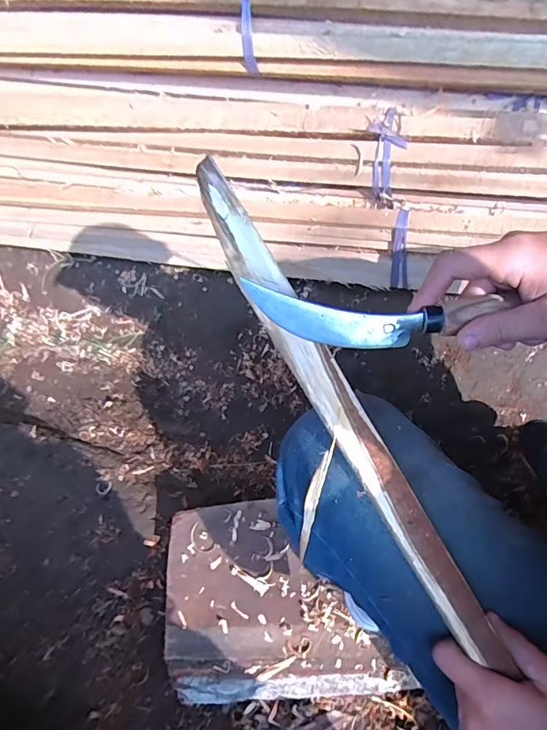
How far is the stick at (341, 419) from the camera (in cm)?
29.4
